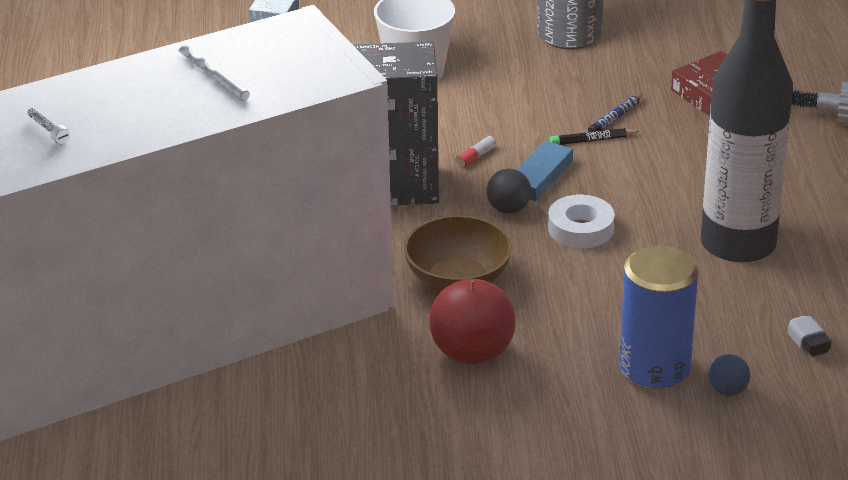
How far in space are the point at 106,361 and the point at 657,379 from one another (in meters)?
0.50

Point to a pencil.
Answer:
(591,136)

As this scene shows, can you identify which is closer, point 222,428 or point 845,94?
point 222,428

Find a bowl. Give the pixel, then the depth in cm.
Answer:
(457,250), 213.6 cm

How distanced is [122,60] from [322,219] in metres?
0.23

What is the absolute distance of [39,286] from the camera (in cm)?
185.8

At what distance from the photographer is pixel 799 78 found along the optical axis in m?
2.40

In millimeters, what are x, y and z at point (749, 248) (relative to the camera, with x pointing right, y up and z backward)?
(321, -8, -2118)

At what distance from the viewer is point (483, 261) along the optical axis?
2124mm

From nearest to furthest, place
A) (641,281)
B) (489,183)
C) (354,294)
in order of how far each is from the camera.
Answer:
(641,281) → (354,294) → (489,183)

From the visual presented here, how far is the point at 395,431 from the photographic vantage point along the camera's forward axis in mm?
1933

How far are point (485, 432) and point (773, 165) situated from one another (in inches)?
15.63

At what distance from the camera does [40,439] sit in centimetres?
193.0

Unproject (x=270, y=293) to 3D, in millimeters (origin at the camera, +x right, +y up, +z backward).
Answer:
(-142, -50, -1990)

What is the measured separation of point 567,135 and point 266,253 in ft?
1.53

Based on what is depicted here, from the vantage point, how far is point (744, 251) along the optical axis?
83.46 inches

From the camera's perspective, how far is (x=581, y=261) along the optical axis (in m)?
2.13

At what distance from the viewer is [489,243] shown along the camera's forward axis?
2.13 m
